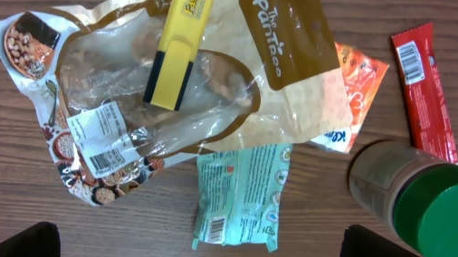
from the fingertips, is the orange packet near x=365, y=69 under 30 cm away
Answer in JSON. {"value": true}
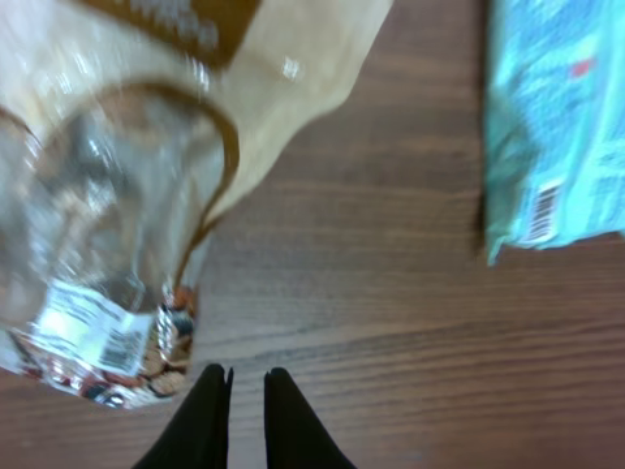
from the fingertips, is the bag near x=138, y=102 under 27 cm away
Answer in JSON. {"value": true}
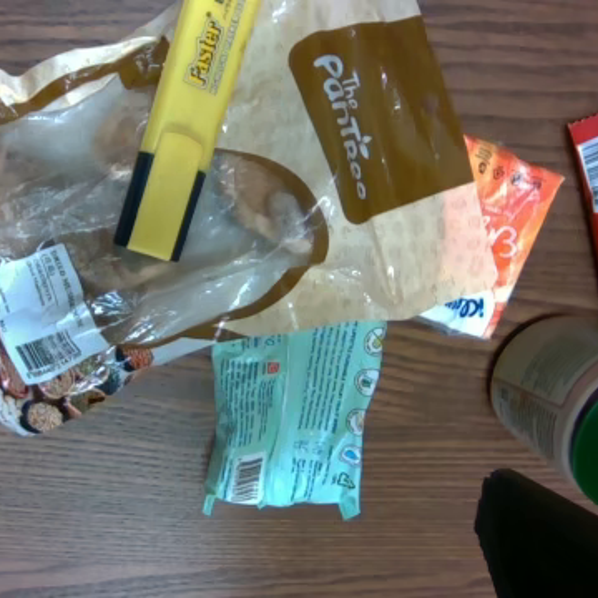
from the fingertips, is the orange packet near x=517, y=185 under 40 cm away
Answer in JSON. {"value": true}
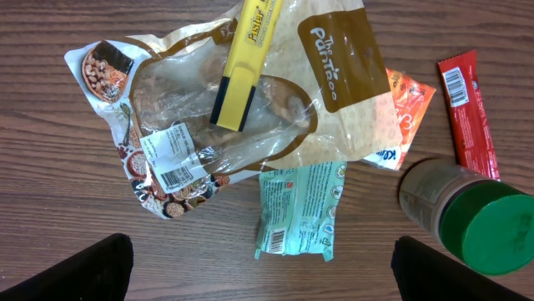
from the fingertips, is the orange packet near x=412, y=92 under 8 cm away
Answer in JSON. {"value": false}
